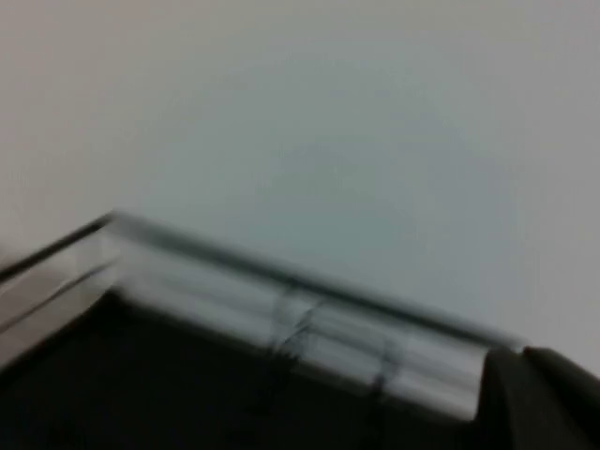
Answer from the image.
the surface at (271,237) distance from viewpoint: 59.8 cm
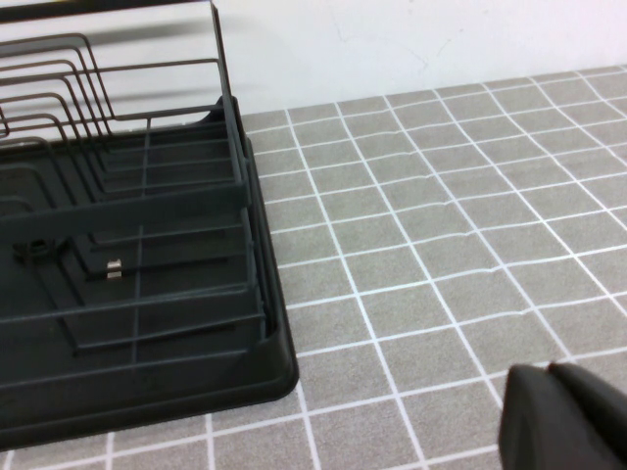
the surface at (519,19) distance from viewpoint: 46.2 cm
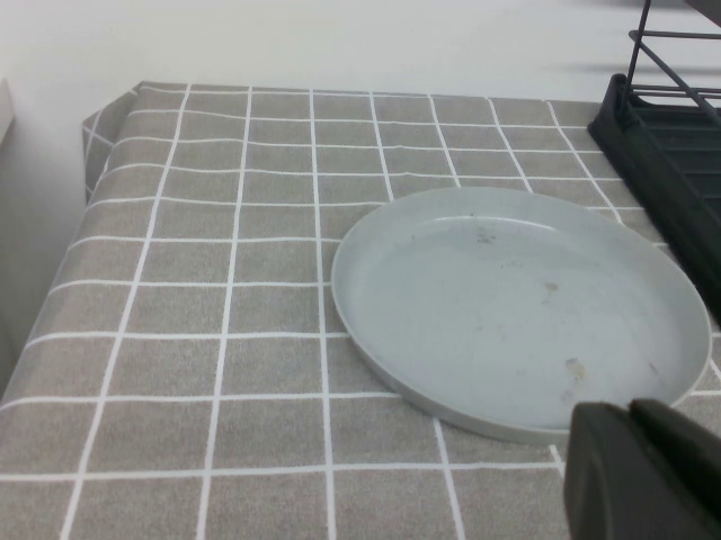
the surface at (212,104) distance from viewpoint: 53.7 cm
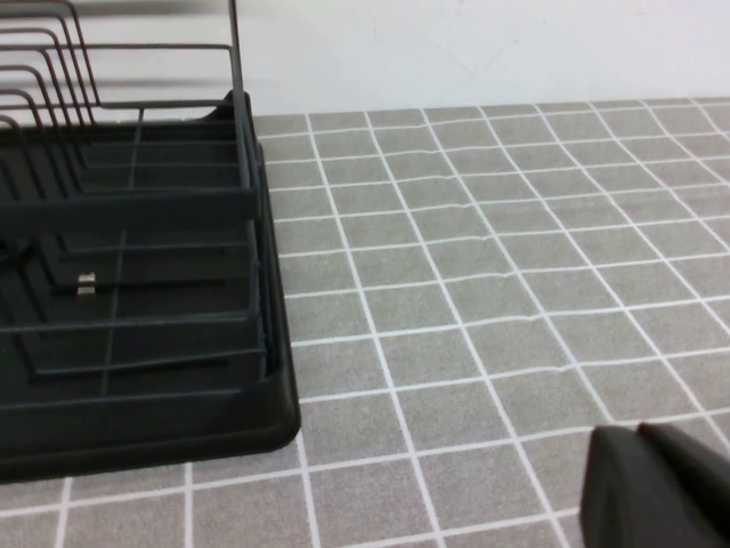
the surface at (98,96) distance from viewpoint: 43.0 cm
